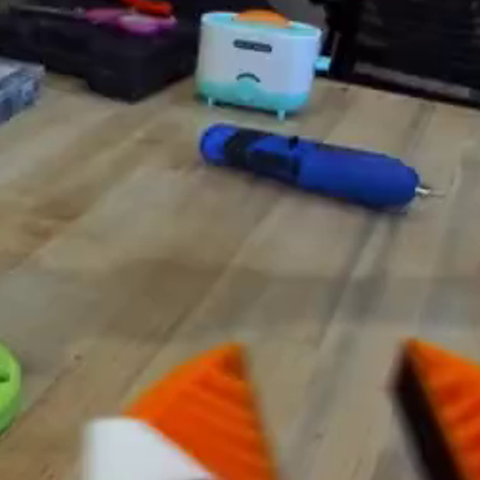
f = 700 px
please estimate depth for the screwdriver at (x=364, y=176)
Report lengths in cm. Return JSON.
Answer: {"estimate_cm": 61.1}
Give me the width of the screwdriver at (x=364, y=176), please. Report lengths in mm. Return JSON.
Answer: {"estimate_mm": 42}
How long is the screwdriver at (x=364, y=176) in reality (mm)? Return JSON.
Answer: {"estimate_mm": 226}
